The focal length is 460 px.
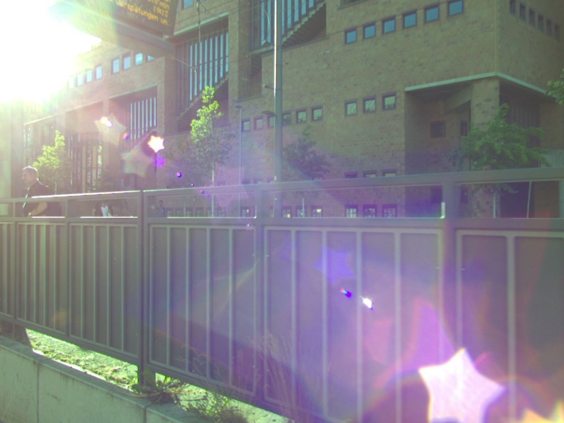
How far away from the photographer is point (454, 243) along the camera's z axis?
13.8 meters

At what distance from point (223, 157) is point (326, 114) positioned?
1400 centimetres

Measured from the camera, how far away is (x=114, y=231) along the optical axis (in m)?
20.2

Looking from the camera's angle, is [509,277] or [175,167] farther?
[175,167]

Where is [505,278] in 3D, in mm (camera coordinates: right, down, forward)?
(4626, 1357, 10311)

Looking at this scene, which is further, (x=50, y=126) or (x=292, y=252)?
(x=50, y=126)

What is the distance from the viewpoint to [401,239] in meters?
14.6

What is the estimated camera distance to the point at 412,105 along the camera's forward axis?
92.9ft

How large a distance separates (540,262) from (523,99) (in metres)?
22.4

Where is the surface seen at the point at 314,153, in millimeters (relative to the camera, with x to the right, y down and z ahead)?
(1784, -3285, 27011)

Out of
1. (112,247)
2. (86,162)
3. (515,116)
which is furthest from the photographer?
(86,162)

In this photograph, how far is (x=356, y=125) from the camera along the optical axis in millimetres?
28833

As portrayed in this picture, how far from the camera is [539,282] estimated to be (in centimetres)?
983

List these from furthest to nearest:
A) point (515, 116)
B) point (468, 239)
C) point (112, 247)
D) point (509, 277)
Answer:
point (515, 116) → point (112, 247) → point (468, 239) → point (509, 277)

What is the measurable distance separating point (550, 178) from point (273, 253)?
2429 centimetres

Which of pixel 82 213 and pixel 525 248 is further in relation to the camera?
pixel 525 248

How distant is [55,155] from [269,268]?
17606 mm

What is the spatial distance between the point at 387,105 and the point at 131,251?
64.4 feet

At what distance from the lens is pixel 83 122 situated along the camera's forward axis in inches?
1895

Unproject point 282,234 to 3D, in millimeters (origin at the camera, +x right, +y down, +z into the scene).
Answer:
(-15, 805, 16531)

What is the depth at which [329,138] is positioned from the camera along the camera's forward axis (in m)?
29.8

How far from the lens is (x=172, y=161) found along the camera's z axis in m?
32.9

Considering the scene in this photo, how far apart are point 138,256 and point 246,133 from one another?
65.5 feet
